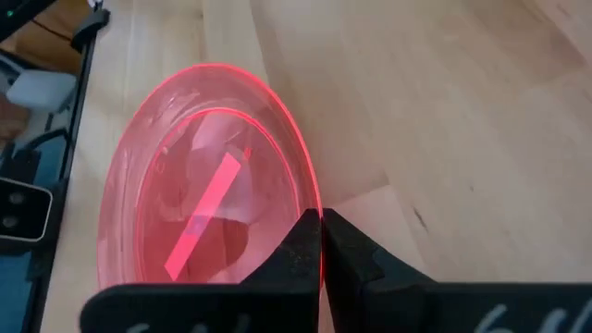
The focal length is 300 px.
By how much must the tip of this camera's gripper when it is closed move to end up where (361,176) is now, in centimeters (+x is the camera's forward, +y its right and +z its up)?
(3.9, 2.3, 1.4)

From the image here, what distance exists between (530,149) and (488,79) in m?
0.040

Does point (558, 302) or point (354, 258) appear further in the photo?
point (354, 258)

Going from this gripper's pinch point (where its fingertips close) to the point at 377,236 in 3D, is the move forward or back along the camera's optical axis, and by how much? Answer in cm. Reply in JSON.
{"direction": "forward", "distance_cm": 2.4}

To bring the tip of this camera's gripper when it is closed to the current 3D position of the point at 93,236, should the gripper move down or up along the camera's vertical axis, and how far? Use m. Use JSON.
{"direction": "down", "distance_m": 0.030}

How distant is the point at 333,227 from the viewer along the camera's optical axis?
0.087 metres

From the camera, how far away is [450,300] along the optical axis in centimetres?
3.4

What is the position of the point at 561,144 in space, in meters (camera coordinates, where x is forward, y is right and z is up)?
(0.119, 0.107, 0.009)

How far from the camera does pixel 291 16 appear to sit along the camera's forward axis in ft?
0.722

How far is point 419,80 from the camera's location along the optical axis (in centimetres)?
15.6

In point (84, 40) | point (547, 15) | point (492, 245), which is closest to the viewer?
point (492, 245)

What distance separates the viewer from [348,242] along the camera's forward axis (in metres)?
0.076

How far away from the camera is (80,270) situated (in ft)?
0.662

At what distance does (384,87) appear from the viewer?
6.40 inches

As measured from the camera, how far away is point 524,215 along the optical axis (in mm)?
114

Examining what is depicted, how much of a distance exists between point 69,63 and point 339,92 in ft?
2.611

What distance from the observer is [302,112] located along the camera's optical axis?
179 mm

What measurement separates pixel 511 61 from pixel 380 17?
7.9cm

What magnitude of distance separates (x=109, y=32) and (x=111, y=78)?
0.087m

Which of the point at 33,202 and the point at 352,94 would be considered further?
the point at 33,202

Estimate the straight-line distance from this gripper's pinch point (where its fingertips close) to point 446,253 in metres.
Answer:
0.055

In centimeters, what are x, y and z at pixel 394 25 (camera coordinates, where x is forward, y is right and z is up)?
(17.7, 6.0, 8.5)

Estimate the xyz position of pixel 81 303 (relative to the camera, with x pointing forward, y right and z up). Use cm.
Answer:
(18.9, -13.5, -8.7)

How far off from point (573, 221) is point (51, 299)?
292mm

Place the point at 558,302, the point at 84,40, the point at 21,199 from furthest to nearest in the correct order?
the point at 84,40, the point at 21,199, the point at 558,302

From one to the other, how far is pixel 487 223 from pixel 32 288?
290mm

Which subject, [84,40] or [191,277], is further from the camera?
[84,40]
